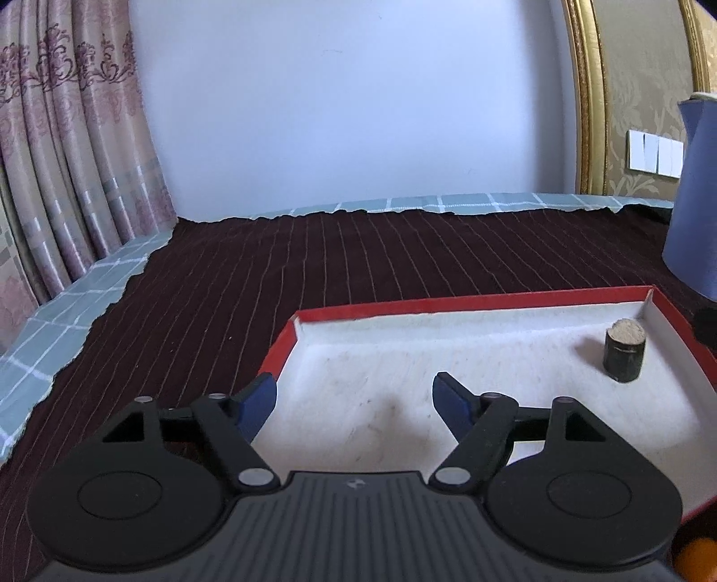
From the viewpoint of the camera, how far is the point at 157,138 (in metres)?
0.872

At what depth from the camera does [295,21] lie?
610mm

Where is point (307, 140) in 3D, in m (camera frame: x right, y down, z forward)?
(-0.124, -0.405, 0.791)

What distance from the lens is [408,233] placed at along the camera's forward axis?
0.425 m

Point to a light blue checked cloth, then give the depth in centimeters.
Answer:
(67, 323), 38.1 centimeters

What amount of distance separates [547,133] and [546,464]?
0.814 metres

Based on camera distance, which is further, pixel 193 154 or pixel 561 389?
pixel 193 154

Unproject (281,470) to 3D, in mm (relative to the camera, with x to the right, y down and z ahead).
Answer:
(-44, 101, 175)

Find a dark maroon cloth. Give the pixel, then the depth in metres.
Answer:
[359,269], 0.367 metres

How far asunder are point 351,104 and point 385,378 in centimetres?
71.5

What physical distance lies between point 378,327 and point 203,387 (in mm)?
147

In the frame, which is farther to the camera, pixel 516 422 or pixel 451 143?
pixel 451 143

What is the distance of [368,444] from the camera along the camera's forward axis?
18.5 cm

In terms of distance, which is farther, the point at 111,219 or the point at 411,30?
the point at 111,219

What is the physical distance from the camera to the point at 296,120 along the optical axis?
0.766 meters

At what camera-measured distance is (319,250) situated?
42.0cm

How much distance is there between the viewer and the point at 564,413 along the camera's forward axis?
77 millimetres

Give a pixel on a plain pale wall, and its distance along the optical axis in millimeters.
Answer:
(359, 112), 722 millimeters

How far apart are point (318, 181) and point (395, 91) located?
31.3cm

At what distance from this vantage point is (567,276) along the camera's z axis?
0.968 feet

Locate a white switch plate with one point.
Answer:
(654, 155)
